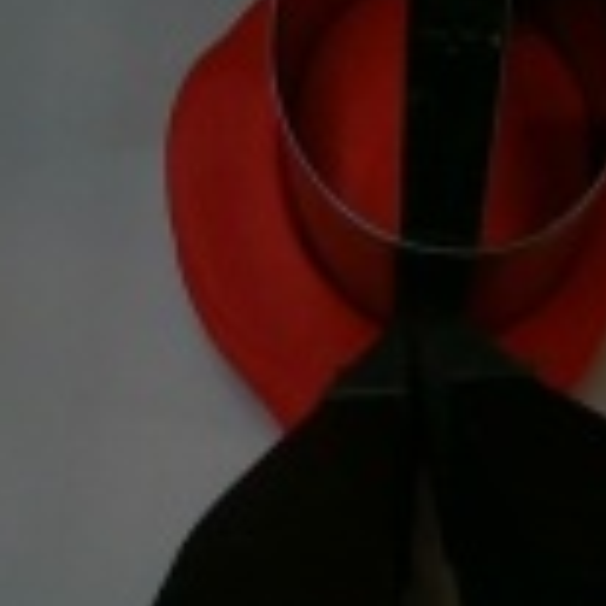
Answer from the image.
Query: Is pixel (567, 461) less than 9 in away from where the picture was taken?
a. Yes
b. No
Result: a
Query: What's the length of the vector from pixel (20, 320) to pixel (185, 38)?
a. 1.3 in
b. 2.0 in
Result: b
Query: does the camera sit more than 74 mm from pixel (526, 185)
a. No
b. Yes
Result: b
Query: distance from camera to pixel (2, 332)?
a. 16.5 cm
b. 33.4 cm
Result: a
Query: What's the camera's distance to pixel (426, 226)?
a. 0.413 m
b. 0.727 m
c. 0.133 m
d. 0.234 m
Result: c
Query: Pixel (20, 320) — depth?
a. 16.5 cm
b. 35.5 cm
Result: a
